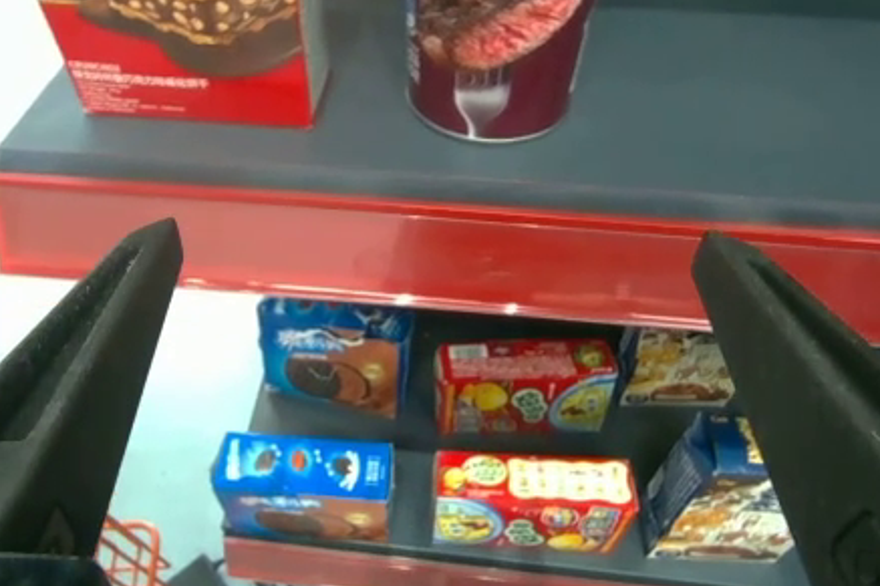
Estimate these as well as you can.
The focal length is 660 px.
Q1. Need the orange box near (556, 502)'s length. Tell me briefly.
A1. Around 138 millimeters, longest side.

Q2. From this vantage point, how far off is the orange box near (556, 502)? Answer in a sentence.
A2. I'd say 461 millimeters.

